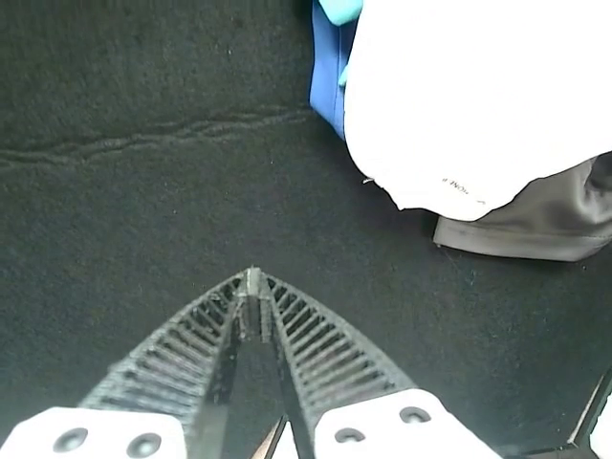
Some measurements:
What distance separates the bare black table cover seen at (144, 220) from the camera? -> about 32.1 cm
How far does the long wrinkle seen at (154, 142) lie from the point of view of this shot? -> about 32.2 cm
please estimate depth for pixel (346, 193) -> about 31.3 cm
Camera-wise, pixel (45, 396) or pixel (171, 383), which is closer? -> pixel (171, 383)
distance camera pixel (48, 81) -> about 33.0 cm
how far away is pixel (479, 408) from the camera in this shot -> about 29.3 cm
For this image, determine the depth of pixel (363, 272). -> about 30.8 cm
